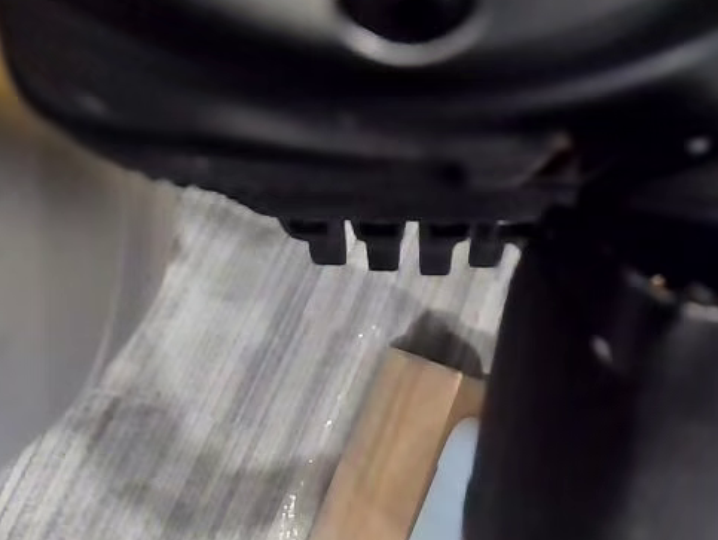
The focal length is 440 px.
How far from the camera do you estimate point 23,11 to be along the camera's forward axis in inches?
1.94

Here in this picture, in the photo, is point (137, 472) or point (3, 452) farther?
point (137, 472)

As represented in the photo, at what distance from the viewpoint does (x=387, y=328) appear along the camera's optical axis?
80.3 cm

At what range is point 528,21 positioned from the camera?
0.145 feet

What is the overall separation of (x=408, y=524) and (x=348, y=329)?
31.3 centimetres

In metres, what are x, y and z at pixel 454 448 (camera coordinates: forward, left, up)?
(0.574, -0.127, -0.240)

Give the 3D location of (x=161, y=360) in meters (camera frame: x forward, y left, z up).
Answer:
(0.633, 0.262, -0.124)

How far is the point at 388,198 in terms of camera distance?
73 mm

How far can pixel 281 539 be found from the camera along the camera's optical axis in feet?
2.423

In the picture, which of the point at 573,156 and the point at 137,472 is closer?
the point at 573,156

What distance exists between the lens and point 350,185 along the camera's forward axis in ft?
0.215

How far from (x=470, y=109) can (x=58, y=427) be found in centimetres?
68.6

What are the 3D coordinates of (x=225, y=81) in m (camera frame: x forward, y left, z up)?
(0.051, 0.014, 0.020)

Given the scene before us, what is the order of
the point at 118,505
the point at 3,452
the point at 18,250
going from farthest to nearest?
the point at 118,505, the point at 3,452, the point at 18,250

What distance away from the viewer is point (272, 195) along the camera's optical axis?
7.2 centimetres

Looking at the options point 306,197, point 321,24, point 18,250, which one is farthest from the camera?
point 18,250

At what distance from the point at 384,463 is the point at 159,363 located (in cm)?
35.0

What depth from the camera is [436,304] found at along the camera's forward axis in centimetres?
85.4

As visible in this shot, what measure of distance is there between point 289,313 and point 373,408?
0.215 m

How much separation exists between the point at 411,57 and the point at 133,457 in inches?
27.84

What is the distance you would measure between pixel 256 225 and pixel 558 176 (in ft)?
2.126

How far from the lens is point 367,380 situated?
2.600 feet

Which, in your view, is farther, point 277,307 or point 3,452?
point 277,307
